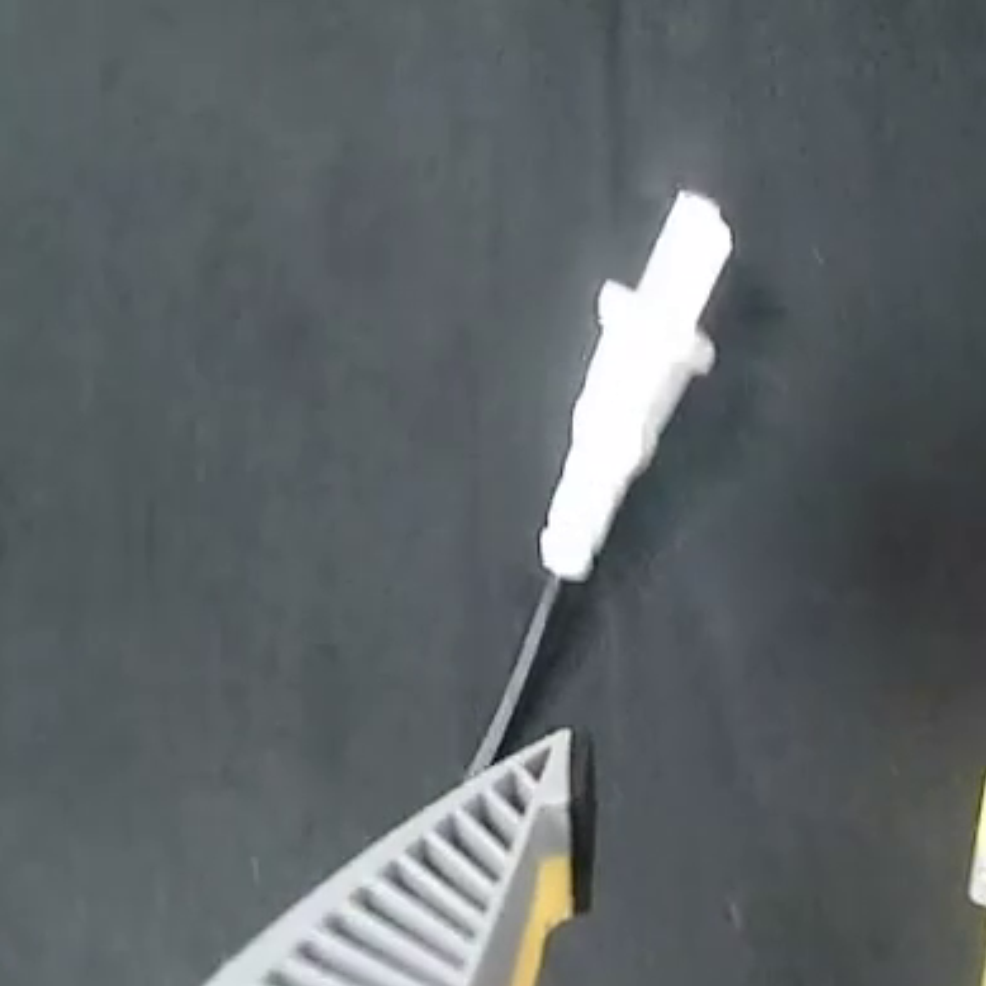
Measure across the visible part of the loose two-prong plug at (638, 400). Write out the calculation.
Real span ~ 5.2 cm
Endpoints: (604, 542), (689, 192)
Span in the image = sqrt((689 - 604)**2 + (542 - 192)**2) = 360 px
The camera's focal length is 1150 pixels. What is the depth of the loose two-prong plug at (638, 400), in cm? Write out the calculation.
Depth = focal length * real span / span in the image = 1150 * 5.2 / 360 = 16.6 cm
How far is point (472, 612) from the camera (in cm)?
17.6
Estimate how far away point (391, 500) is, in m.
0.18
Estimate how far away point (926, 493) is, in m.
0.17
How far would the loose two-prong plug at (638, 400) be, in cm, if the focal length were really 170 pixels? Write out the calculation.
Depth = focal length * real span / span in the image = 170 * 5.2 / 360 = 2.5 cm
